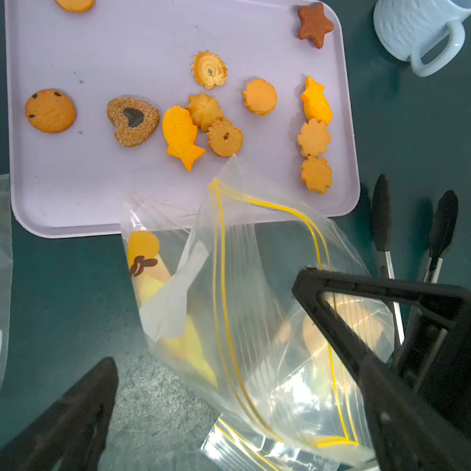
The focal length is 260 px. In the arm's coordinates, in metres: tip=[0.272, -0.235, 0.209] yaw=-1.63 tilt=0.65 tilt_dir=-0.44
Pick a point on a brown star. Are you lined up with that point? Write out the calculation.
Brown star: at (314, 24)
Where the gripper would land if lowered straight down: (188, 301)
Gap right in the picture ≈ 0.149 m
Gap up in the picture ≈ 0.319 m
Picture right, in the arm's axes = (cos(yaw), sin(yaw)) = (cos(-1.63), sin(-1.63)) = (-0.059, -0.998)
Picture up, in the arm's axes = (-sin(yaw), cos(yaw)) = (0.998, -0.059)
Move = gap right · picture right + gap up · picture up = 0.149 · (-0.059, -0.998) + 0.319 · (0.998, -0.059) = (0.310, -0.168) m
Target = tip + move = (0.272, -0.235) + (0.310, -0.168) = (0.582, -0.403) m
Distance to move = √(0.310² + (-0.168)²) = 0.353 m
Lined up (within 0.02 m)? 0.353 ≥ 0.02, so no
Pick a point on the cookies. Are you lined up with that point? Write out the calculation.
Cookies: at (203, 110)
Where the gripper would land if lowered straight down: (188, 301)
Gap right in the picture ≈ 0.010 m
Gap up in the picture ≈ 0.194 m
Picture right, in the arm's axes = (cos(yaw), sin(yaw)) = (cos(-1.63), sin(-1.63)) = (-0.059, -0.998)
Picture up, in the arm's axes = (-sin(yaw), cos(yaw)) = (0.998, -0.059)
Move = gap right · picture right + gap up · picture up = 0.010 · (-0.059, -0.998) + 0.194 · (0.998, -0.059) = (0.193, -0.021) m
Target = tip + move = (0.272, -0.235) + (0.193, -0.021) = (0.465, -0.256) m
Distance to move = √(0.193² + (-0.021)²) = 0.194 m
Lined up (within 0.02 m)? 0.194 ≥ 0.02, so no
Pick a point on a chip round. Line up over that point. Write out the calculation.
Chip round: at (51, 110)
Where the gripper would land if lowered straight down: (188, 301)
Gap right in the picture ≈ -0.138 m
Gap up in the picture ≈ 0.176 m
Picture right, in the arm's axes = (cos(yaw), sin(yaw)) = (cos(-1.63), sin(-1.63)) = (-0.059, -0.998)
Picture up, in the arm's axes = (-sin(yaw), cos(yaw)) = (0.998, -0.059)
Move = gap right · picture right + gap up · picture up = -0.138 · (-0.059, -0.998) + 0.176 · (0.998, -0.059) = (0.184, 0.127) m
Target = tip + move = (0.272, -0.235) + (0.184, 0.127) = (0.456, -0.108) m
Distance to move = √(0.184² + 0.127²) = 0.224 m
Already lined up (within 0.02 m)? 0.224 ≥ 0.02, so no
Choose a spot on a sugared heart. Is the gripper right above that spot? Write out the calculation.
Sugared heart: at (132, 121)
Where the gripper would land if lowered straight down: (188, 301)
Gap right in the picture ≈ -0.062 m
Gap up in the picture ≈ 0.175 m
Picture right, in the arm's axes = (cos(yaw), sin(yaw)) = (cos(-1.63), sin(-1.63)) = (-0.059, -0.998)
Picture up, in the arm's axes = (-sin(yaw), cos(yaw)) = (0.998, -0.059)
Move = gap right · picture right + gap up · picture up = -0.062 · (-0.059, -0.998) + 0.175 · (0.998, -0.059) = (0.178, 0.052) m
Target = tip + move = (0.272, -0.235) + (0.178, 0.052) = (0.450, -0.183) m
Distance to move = √(0.178² + 0.052²) = 0.185 m
Lined up (within 0.02 m)? 0.185 ≥ 0.02, so no
